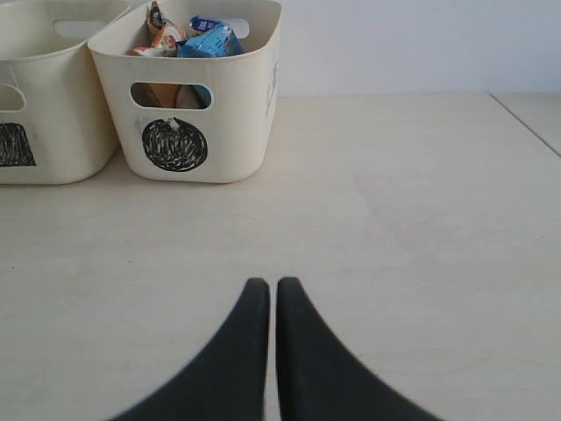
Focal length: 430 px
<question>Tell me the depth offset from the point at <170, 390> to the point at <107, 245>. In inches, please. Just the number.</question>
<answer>13</answer>
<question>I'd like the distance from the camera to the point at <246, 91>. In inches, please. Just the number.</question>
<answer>16</answer>
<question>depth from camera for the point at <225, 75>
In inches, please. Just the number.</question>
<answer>15</answer>
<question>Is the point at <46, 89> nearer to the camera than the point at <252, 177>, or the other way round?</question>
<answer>point at <46, 89></answer>
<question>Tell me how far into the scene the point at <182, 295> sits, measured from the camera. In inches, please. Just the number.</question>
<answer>14</answer>
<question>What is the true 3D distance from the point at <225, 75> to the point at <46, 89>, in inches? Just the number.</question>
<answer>7</answer>
